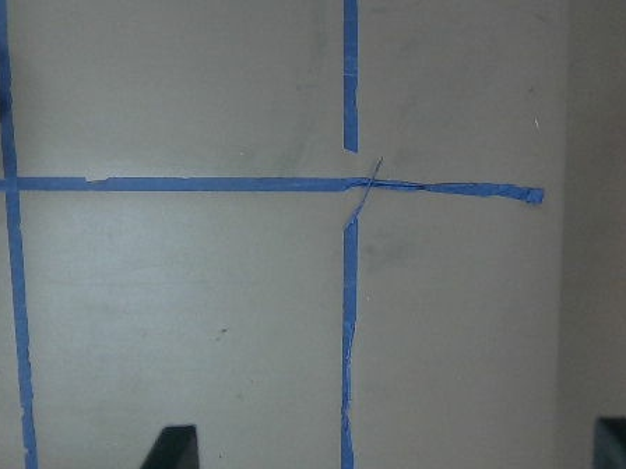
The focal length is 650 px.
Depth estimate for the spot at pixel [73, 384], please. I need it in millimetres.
502mm
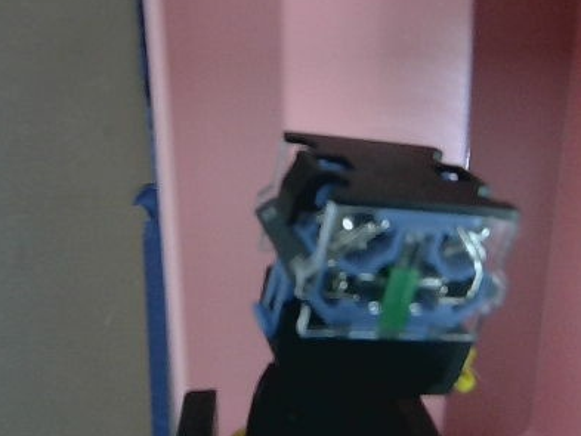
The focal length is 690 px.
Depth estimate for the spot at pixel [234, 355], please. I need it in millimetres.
362mm
